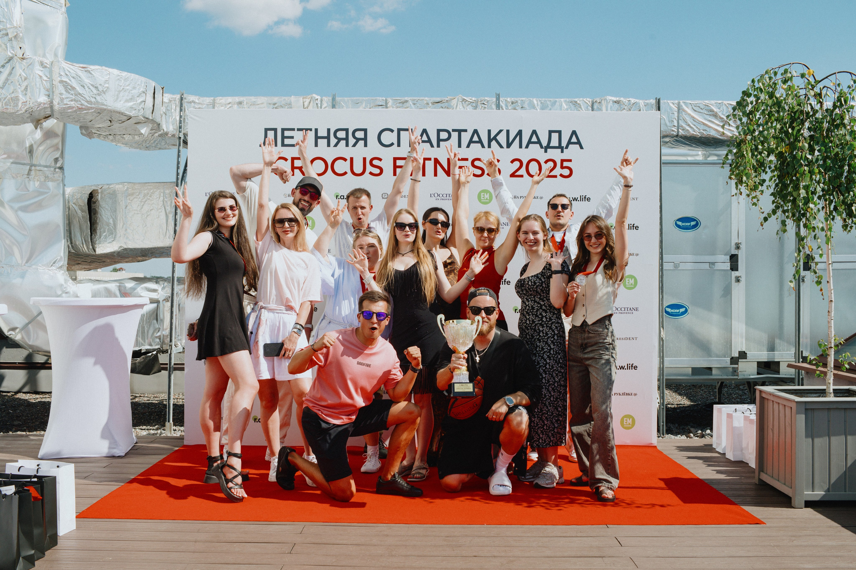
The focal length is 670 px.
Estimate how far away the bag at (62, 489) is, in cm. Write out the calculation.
Edge pixels: (58, 461), (58, 535)
Physical size ≈ 36.1 cm
Size in pixels = 535 - 461 = 74 px
Depth = focal length × physical size / size in pixels = 670 × 36.1 / 74 = 326.9 cm
